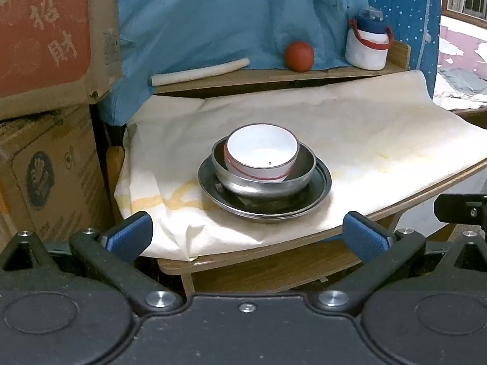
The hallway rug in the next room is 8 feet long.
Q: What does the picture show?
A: A robot gripper faces a covered table holding a stack of bowls and a metal dish, with a ball and a container on a shelf behind and cardboard boxes on the left.
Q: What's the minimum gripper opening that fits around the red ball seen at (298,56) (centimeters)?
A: 7.3
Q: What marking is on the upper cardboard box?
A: It has pale Chinese characters on a red area.
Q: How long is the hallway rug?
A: The hallway rug is 8 feet long.
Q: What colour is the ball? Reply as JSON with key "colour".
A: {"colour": "red"}
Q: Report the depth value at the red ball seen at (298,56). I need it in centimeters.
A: 66.5
